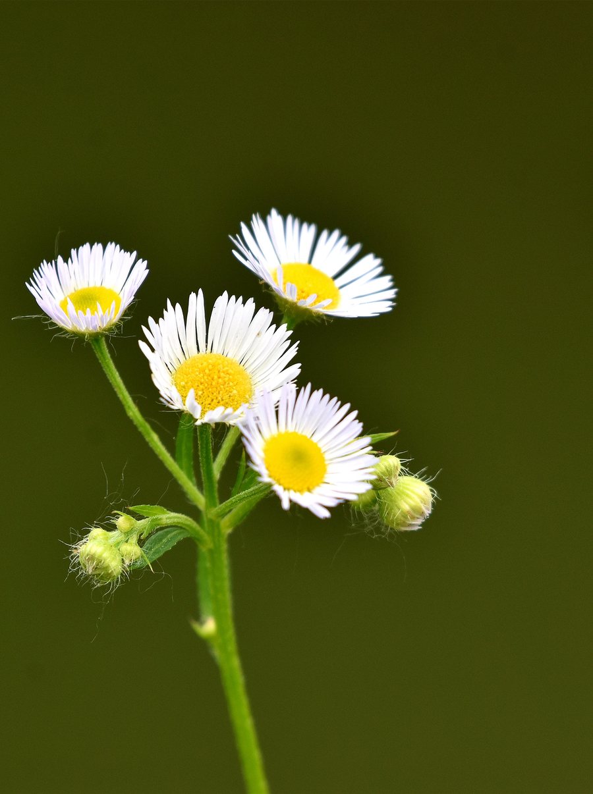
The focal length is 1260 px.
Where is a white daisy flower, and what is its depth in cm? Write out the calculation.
Position in the image: (315, 268)
Edge pixels: (230, 238), (393, 303)
Size in the image = √((393 - 230)² + (303 - 238)²) = 175 px
Real size ≈ 2.0 cm
Distance = focal length · real size / size in the image = 1260 · 2.0 / 175 = 14.4 cm
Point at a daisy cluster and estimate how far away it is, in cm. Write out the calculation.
Position in the image: (243, 349)
Edge pixels: (81, 247), (373, 457)
Size in the image = √((373 - 81)² + (457 - 247)²) = 360 px
Real size ≈ 3.5 cm
Distance = focal length · real size / size in the image = 1260 · 3.5 / 360 = 12.2 cm
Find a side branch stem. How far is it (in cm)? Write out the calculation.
Position in the image: (142, 421)
Edge pixels: (91, 339), (201, 509)
Size in the image = √((201 - 91)² + (509 - 339)²) = 202 px
Real size ≈ 1.9 cm
Distance = focal length · real size / size in the image = 1260 · 1.9 / 202 = 11.9 cm
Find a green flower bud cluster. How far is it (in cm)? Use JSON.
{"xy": [396, 496], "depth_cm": 12.4}
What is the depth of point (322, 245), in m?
0.151
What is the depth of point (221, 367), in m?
0.121
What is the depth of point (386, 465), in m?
0.121
